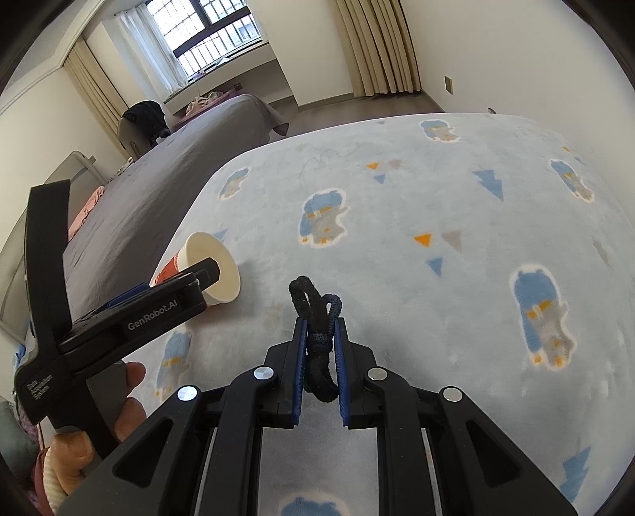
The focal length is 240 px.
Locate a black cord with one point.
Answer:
[318,316]

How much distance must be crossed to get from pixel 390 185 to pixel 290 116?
6.724 ft

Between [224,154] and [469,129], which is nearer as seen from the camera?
[469,129]

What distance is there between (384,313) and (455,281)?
0.062m

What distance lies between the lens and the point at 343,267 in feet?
0.692

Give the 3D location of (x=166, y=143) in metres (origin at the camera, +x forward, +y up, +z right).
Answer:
(1.038, 0.722, -0.859)

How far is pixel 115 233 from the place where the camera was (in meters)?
0.491

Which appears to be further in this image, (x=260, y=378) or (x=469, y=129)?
(x=469, y=129)

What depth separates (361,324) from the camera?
0.177 m

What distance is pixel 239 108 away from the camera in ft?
2.981

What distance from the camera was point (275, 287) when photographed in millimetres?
224

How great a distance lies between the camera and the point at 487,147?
0.241 m

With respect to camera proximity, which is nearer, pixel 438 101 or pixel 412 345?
pixel 412 345

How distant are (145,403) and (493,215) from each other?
0.415m

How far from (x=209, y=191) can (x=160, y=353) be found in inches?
11.83

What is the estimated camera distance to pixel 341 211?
0.252m

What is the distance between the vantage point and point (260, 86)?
2.006 metres

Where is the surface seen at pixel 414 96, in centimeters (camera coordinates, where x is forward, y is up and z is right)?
(137.9, 130.8, 71.9)
